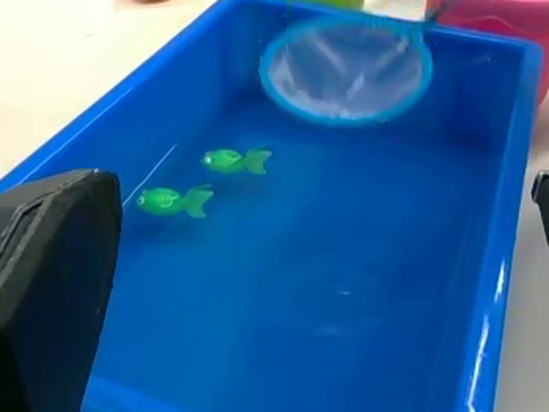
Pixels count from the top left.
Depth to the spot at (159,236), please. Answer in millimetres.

The camera is 303mm from the spot at (159,236).

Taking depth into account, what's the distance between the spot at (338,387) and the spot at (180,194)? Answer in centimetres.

Best guess: 13.7cm.

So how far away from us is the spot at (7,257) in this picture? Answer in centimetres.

Around 6.5cm.

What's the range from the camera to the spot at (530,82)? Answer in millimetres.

About 293mm from the camera.

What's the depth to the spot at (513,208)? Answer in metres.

That's 0.231m.

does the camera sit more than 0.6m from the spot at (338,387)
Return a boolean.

False

